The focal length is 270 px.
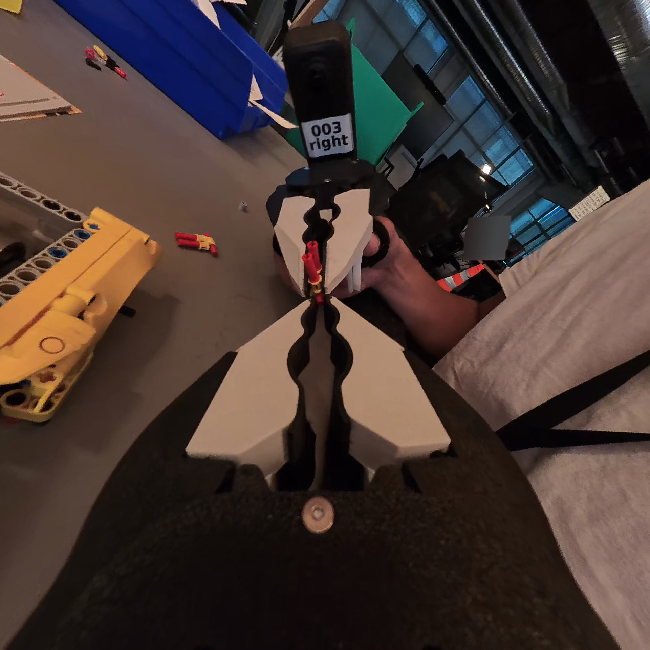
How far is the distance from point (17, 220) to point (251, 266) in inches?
5.86

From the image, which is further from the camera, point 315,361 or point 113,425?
point 315,361

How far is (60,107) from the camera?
0.219 meters

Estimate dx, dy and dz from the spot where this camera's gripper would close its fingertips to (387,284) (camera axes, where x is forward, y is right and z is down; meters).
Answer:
(0.192, 0.078, -0.036)

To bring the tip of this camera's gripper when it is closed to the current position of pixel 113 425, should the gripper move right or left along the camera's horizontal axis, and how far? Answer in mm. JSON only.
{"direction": "left", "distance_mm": 97}

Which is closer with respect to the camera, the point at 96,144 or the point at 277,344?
the point at 277,344

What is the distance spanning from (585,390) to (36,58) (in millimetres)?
531

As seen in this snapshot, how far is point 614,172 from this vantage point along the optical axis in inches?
175.47

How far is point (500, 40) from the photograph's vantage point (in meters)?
4.096

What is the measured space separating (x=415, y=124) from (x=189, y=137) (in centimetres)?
608.4

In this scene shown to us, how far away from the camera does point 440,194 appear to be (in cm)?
117.9

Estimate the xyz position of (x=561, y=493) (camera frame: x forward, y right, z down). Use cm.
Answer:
(18.4, 15.9, 11.4)

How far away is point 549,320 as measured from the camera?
0.260 m

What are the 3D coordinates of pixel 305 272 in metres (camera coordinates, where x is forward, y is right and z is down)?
(0.144, -0.010, -0.028)

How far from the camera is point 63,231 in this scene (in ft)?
0.418

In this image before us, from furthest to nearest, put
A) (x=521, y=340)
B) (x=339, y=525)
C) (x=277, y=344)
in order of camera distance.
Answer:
(x=521, y=340), (x=277, y=344), (x=339, y=525)

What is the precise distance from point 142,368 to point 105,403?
0.024 m

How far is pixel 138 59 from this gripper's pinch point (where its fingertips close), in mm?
431

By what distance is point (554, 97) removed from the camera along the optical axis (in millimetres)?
4222

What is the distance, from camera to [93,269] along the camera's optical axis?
111 mm

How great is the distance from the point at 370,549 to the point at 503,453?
0.040 m

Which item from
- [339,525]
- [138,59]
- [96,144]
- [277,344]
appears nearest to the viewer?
[339,525]

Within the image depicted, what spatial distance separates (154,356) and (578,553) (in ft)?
0.909

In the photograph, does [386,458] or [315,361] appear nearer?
[386,458]

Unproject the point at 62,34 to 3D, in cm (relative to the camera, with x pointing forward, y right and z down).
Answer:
(28.4, -27.4, -30.3)

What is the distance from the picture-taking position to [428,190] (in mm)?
1250

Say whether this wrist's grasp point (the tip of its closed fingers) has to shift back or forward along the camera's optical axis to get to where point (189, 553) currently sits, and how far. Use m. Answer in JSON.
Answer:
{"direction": "back", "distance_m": 0.108}
